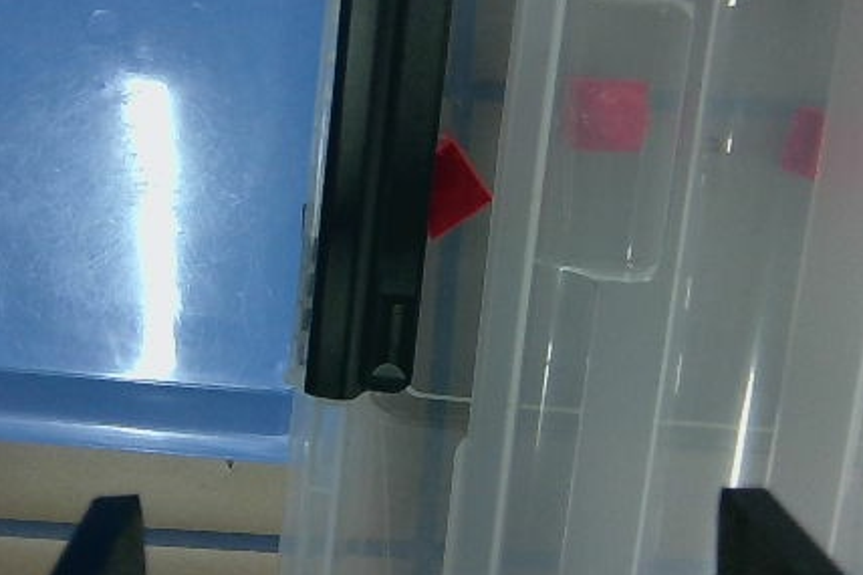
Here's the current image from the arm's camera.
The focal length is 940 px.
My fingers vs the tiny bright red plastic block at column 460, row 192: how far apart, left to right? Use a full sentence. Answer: The lateral offset of the tiny bright red plastic block at column 460, row 192 from the gripper fingertips is 3.1 centimetres right.
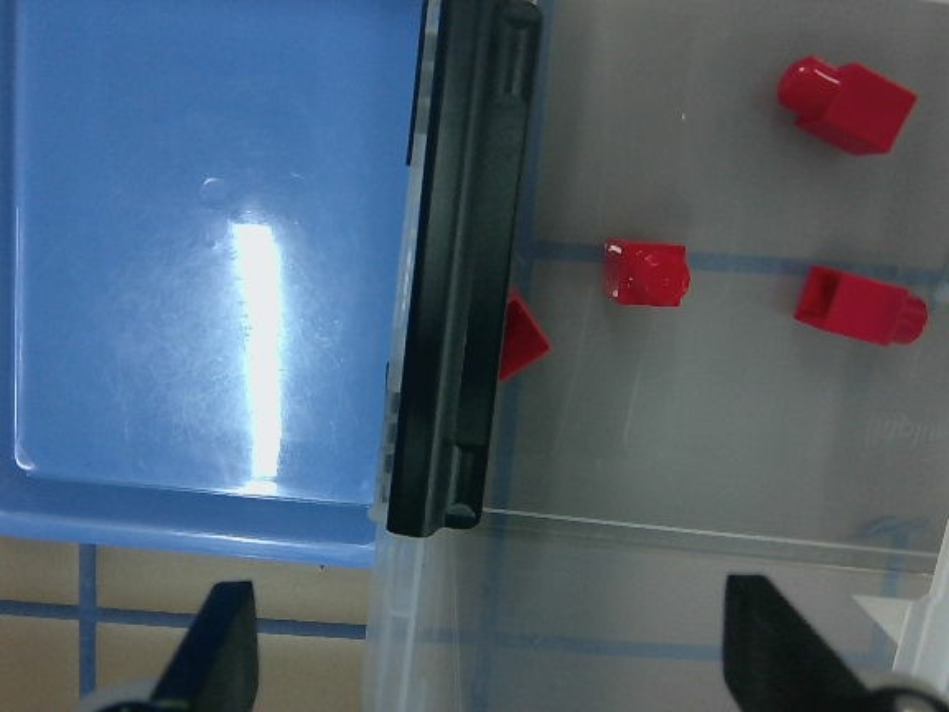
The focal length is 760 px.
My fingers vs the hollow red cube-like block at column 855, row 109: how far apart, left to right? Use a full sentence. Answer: The lateral offset of the hollow red cube-like block at column 855, row 109 from the gripper fingertips is 19.6 centimetres right.
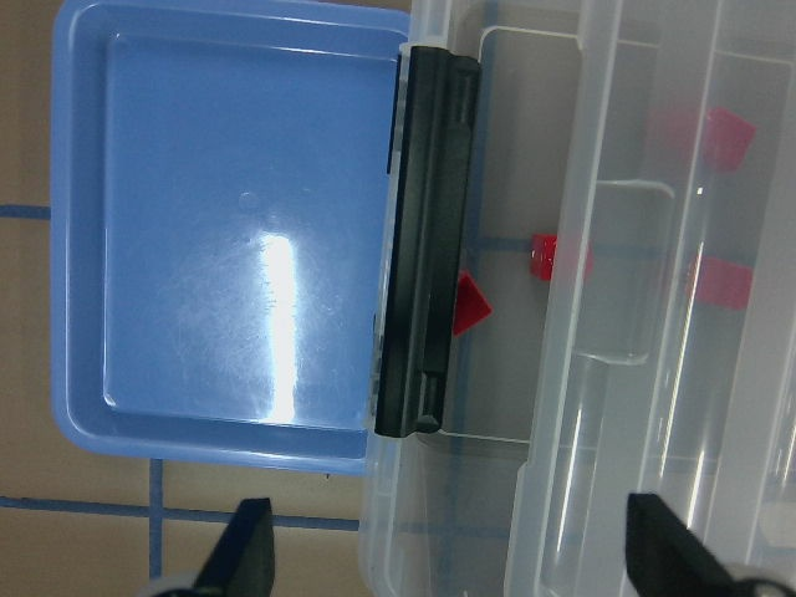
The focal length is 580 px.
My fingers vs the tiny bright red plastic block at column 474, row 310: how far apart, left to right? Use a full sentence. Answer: The lateral offset of the tiny bright red plastic block at column 474, row 310 from the gripper fingertips is 3.4 centimetres right.
